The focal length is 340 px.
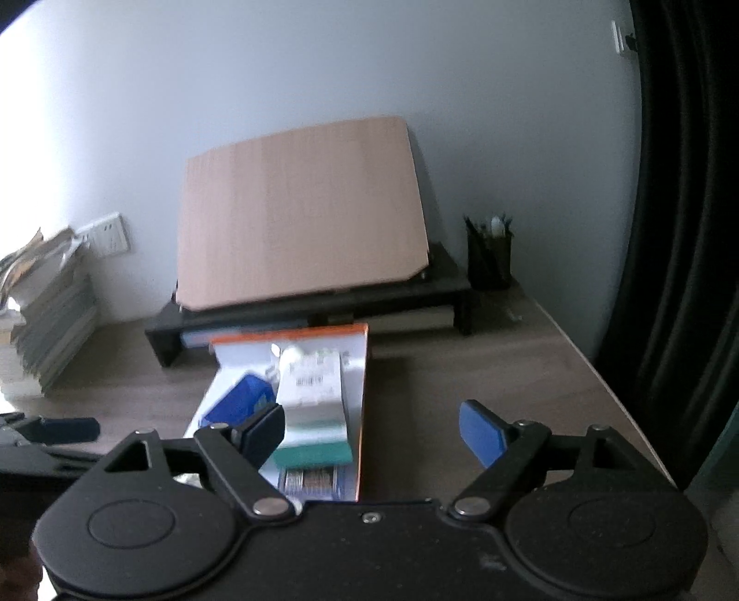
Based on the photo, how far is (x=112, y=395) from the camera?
0.441m

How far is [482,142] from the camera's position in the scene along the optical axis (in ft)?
1.750

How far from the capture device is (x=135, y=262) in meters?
0.621

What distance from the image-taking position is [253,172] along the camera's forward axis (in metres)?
0.487

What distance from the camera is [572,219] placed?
0.602 meters

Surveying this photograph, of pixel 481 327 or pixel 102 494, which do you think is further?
pixel 481 327

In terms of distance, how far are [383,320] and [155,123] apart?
1.897 ft

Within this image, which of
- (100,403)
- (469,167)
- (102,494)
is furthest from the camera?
(469,167)

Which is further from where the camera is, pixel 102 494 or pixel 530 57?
pixel 530 57

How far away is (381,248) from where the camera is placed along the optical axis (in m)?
0.472

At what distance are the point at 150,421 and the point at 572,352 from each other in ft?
1.906

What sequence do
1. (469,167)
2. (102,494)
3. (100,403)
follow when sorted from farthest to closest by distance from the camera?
(469,167)
(100,403)
(102,494)

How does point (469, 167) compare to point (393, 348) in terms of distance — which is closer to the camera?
point (393, 348)

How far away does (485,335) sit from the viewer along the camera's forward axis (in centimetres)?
46.8

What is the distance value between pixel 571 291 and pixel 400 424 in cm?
56.2

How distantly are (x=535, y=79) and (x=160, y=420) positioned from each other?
82.8 centimetres

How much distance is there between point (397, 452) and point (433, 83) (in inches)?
22.37

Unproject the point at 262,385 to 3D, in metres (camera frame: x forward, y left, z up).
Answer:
(0.343, 0.113, -0.062)

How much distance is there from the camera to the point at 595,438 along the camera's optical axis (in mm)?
76

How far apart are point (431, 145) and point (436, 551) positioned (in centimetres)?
61.1

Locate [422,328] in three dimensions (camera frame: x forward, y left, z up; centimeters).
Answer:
(49.4, -7.3, -0.4)

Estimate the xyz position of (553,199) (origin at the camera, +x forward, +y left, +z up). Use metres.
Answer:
(0.584, -0.359, 0.249)

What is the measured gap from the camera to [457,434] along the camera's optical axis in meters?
0.331
